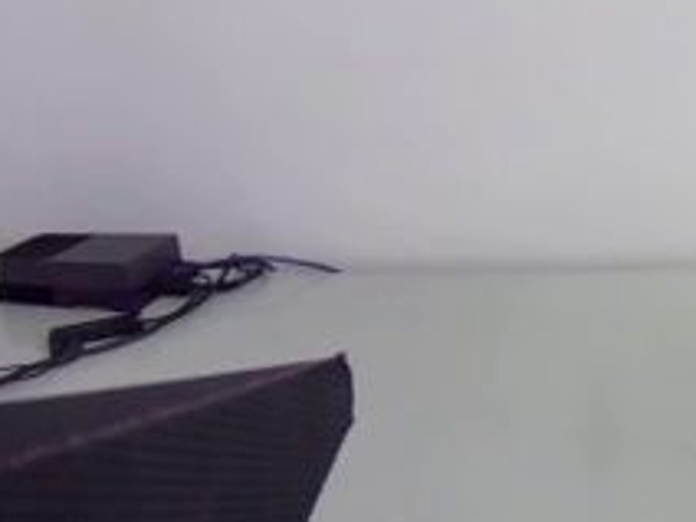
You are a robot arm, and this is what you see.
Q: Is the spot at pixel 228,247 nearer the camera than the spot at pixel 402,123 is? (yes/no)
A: no
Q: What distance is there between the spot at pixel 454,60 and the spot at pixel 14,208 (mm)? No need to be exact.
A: 701 mm
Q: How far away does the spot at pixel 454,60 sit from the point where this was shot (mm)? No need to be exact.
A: 766 mm
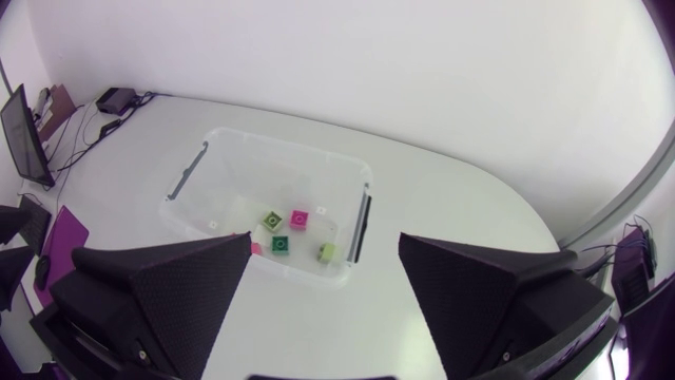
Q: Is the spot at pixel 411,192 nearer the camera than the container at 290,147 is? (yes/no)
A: no
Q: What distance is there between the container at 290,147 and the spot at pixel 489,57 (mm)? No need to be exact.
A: 465 mm
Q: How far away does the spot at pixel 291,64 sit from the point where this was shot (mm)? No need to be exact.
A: 557 mm
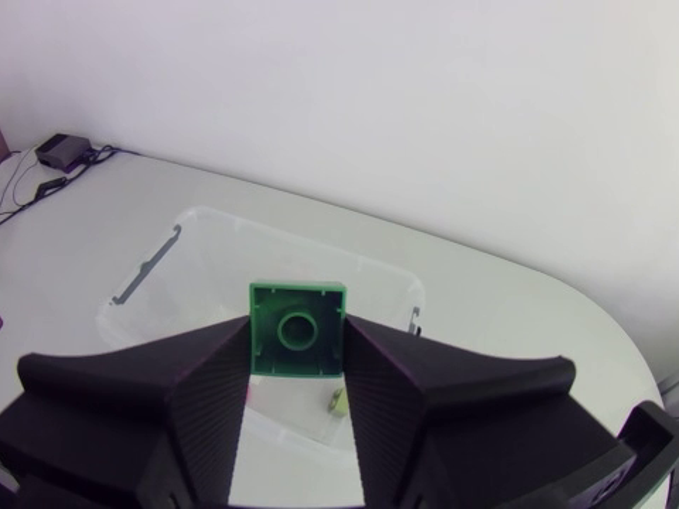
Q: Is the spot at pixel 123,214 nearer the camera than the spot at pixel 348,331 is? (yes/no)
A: no
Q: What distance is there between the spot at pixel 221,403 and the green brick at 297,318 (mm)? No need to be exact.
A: 45 mm
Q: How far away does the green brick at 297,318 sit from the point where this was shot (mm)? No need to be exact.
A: 107 mm
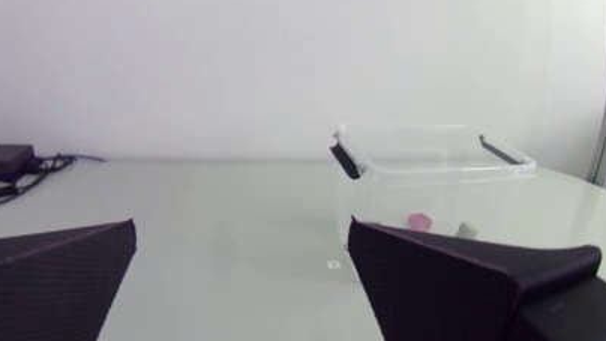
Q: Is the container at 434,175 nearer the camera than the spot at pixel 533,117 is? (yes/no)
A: yes
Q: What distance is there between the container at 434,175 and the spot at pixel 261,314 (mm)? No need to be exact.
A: 257 mm
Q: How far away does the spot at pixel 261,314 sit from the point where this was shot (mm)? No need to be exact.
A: 386 mm
